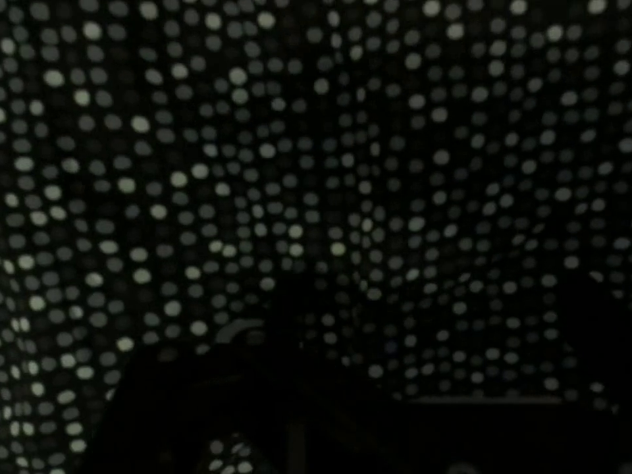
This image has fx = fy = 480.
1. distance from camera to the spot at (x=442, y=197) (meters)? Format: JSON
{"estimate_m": 0.161}
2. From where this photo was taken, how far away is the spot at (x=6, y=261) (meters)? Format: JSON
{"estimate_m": 0.154}
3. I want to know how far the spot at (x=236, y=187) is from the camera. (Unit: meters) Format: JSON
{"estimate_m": 0.158}
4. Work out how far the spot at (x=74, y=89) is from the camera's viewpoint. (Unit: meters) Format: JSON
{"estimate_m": 0.148}
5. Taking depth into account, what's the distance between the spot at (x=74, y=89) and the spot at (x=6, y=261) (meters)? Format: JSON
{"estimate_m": 0.057}
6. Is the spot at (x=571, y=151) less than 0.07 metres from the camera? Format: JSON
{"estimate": false}
